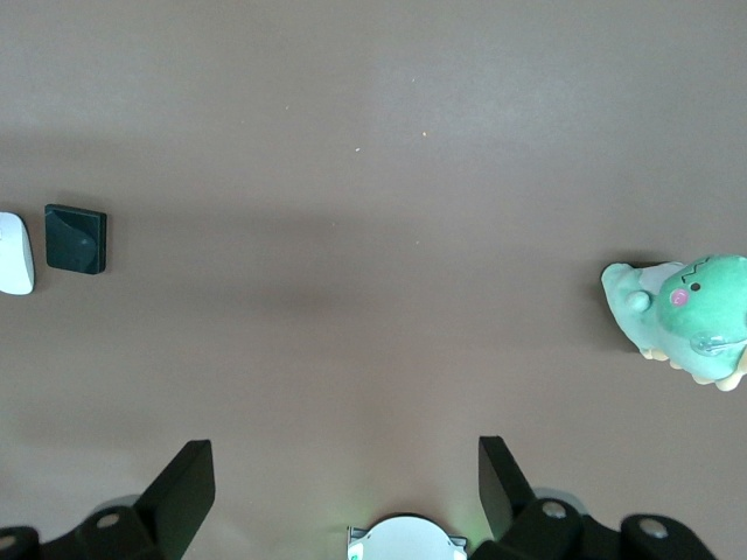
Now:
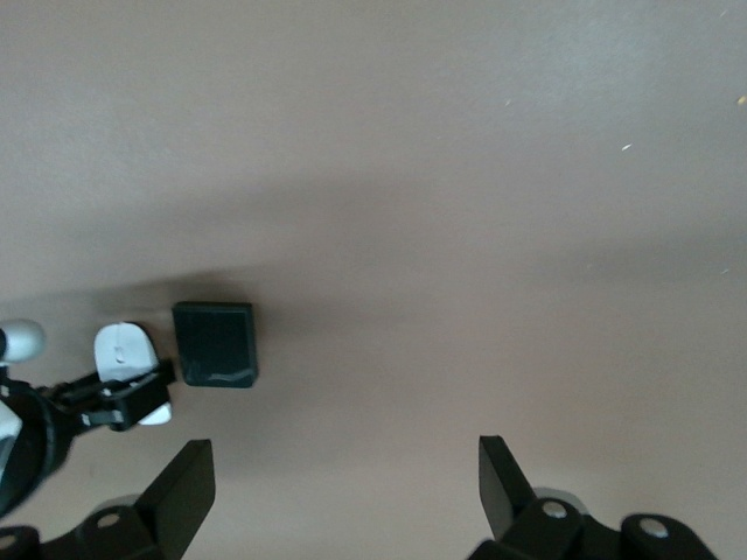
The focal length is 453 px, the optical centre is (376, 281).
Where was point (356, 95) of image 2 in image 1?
[190, 81]
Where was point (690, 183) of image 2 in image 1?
[396, 176]
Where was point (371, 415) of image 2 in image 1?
[184, 310]
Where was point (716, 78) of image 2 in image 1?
[409, 113]
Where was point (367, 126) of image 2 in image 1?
[195, 103]
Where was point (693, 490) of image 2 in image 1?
[401, 395]
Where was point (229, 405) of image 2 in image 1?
[81, 289]
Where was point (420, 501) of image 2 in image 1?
[215, 382]
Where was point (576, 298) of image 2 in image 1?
[325, 242]
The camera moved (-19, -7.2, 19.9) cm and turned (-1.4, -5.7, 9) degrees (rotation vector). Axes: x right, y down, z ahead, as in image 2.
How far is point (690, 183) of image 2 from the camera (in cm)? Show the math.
Same point in image 1: (396, 176)
Lens distortion: small
Corrected for the turn = (396, 176) rotated by (1.4, 5.7, -9) degrees = (424, 158)
Disparity in x = 424 - 690 = -266 px
Pixels from centre = 424 - 376 = 48 px
Depth = (focal length · move right - pixels from centre · move ahead) / disparity = (453 · (-19) - 48 · 19.9) / (-266) = (-8607 - 955.2) / (-266) = -9562.2 / (-266) = 35.9 cm
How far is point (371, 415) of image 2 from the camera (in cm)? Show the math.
Same point in image 1: (184, 310)
Lens distortion: small
Corrected for the turn = (184, 310) rotated by (1.4, 5.7, -9) degrees = (241, 323)
Disparity in x = 241 - 371 = -130 px
Pixels from centre = 241 - 376 = -135 px
Depth = (focal length · move right - pixels from centre · move ahead) / disparity = (453 · (-19) - (-135) · 19.9) / (-130) = (-8607 - (-2686.5)) / (-130) = -5920.5 / (-130) = 45.5 cm
